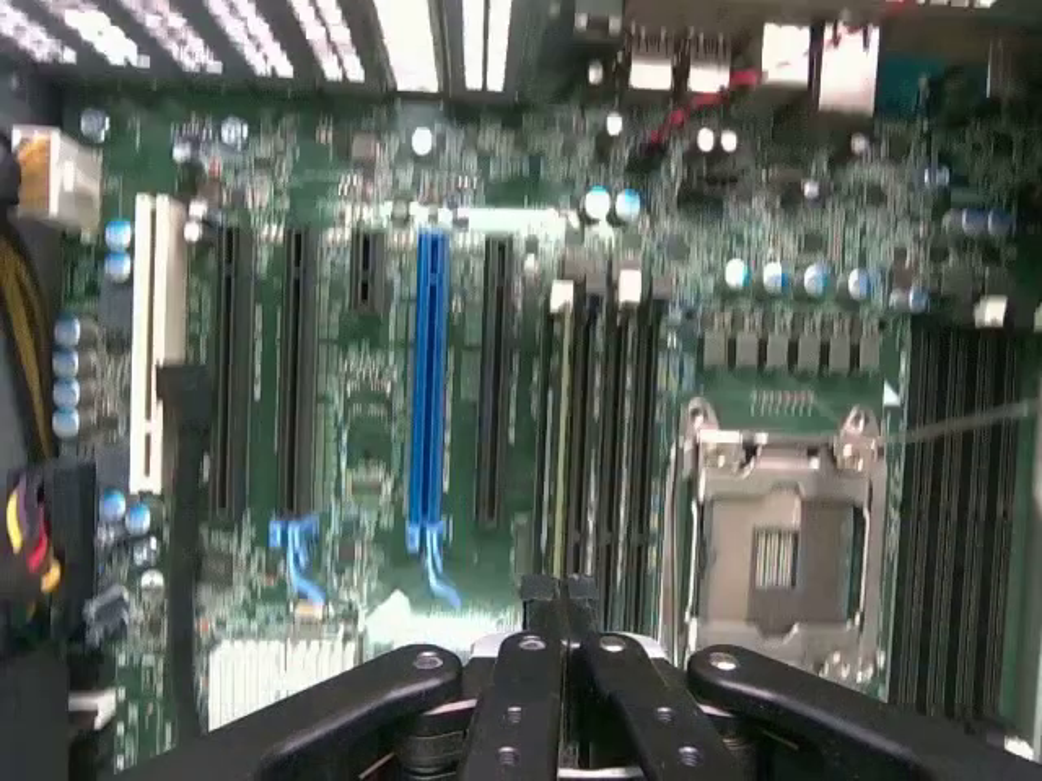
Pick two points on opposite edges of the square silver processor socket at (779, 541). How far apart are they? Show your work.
True size: about 6.7 cm
Endpoints: (692, 537), (882, 547)
Apparent size = sqrt((882 - 692)^2 + (547 - 537)^2) = 190 px
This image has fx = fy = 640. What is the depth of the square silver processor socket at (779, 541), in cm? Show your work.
Distance from the camera = focal length * true size / apparent size = 640 * 6.7 / 190 = 22.6 cm
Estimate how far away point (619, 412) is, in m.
0.208
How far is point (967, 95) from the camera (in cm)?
19.8
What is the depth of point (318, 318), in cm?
20.3
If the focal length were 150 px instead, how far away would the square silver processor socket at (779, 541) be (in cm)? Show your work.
Distance from the camera = focal length * true size / apparent size = 150 * 6.7 / 190 = 5.3 cm
